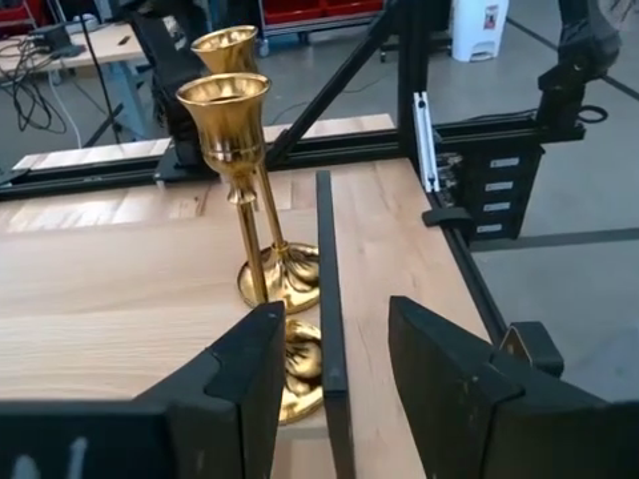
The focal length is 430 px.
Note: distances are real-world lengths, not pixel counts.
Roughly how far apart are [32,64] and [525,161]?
2030 mm

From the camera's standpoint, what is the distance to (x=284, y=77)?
3658 mm

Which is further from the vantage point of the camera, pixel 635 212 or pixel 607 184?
pixel 607 184

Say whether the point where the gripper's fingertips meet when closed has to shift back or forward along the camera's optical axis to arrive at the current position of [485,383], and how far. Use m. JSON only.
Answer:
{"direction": "back", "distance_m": 0.045}

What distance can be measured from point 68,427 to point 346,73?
0.652m

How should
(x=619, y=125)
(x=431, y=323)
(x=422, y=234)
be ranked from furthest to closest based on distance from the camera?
(x=619, y=125), (x=422, y=234), (x=431, y=323)

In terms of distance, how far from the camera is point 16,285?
31.8 centimetres

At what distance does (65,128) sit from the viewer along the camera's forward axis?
3124mm

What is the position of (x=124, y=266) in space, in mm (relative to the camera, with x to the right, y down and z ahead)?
(-152, 21, 328)

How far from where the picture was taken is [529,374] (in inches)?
2.66

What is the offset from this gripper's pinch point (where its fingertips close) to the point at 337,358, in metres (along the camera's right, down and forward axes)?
(0.003, 0.036, 0.095)

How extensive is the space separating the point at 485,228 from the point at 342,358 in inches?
26.49

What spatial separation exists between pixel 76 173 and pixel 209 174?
0.862ft

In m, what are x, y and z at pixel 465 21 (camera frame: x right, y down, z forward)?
(1.165, -1.747, 3.507)

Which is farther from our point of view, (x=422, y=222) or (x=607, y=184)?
(x=607, y=184)

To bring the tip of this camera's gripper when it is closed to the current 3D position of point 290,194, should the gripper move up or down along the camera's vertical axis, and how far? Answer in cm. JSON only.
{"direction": "up", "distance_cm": 8.8}

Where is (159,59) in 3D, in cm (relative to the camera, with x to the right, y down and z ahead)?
(-23.3, -26.2, 61.5)

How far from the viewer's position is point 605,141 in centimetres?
240.8

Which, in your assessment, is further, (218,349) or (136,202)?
(136,202)

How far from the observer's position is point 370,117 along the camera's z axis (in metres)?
0.871

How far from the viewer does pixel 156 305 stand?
0.961 ft

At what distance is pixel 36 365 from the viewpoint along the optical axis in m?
0.258

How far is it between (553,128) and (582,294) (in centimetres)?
107.3

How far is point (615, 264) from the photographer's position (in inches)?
65.35

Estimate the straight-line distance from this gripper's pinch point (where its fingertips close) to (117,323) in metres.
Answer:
0.224

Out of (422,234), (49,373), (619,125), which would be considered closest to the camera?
(49,373)

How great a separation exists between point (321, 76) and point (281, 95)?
0.471 meters
